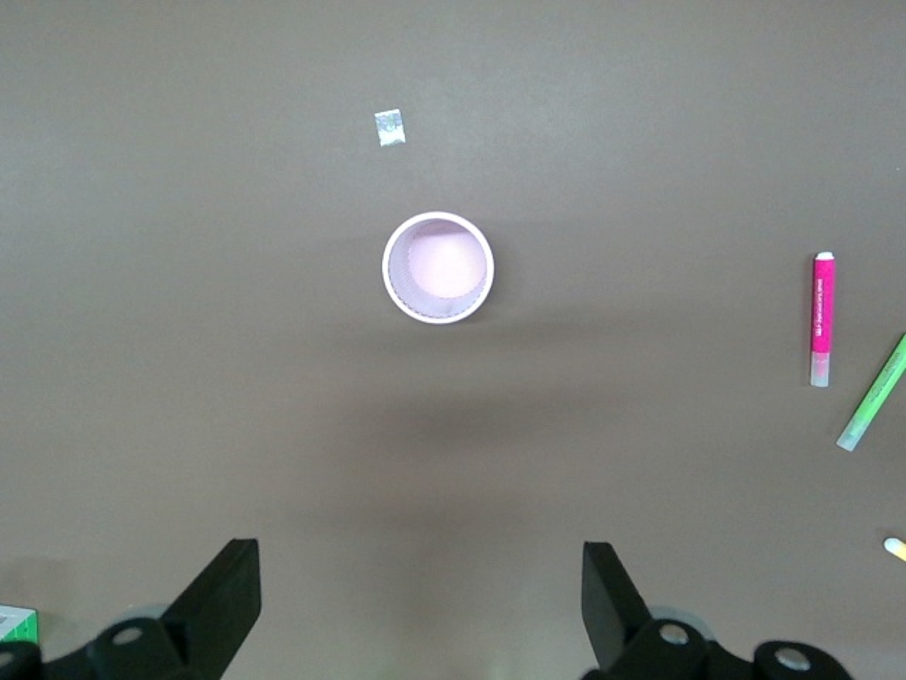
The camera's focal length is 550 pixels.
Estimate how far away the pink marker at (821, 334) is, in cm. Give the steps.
True size ~ 13.3 cm
Endpoints: (820, 386), (825, 253)
Size in pixels = sqrt((825 - 820)**2 + (386 - 253)**2) = 133 px
Depth = focal length * true size / size in pixels = 550 * 13.3 / 133 = 55.0 cm
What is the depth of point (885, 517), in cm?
57.8
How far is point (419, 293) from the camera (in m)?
0.52
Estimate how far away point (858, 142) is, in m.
0.49
